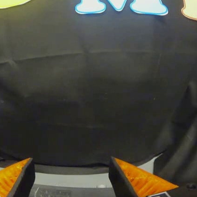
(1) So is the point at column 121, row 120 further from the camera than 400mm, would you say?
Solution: yes
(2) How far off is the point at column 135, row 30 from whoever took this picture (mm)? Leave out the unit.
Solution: 529
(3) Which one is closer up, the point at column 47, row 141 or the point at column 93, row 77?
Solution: point at column 93, row 77
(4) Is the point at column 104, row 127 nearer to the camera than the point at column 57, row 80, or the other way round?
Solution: point at column 57, row 80
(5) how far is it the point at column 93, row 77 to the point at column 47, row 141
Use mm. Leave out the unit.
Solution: 496
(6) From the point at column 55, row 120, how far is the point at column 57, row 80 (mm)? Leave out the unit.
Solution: 242
